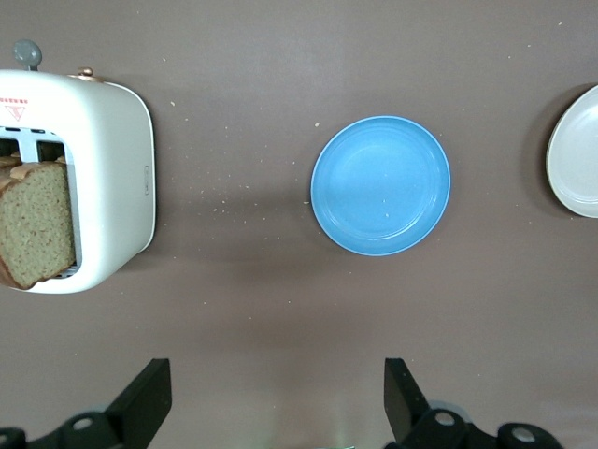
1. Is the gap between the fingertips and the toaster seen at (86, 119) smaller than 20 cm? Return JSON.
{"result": false}
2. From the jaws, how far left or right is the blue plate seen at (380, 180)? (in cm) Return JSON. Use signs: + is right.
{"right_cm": 12.3}
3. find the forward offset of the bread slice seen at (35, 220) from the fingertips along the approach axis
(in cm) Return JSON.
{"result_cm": 16.8}
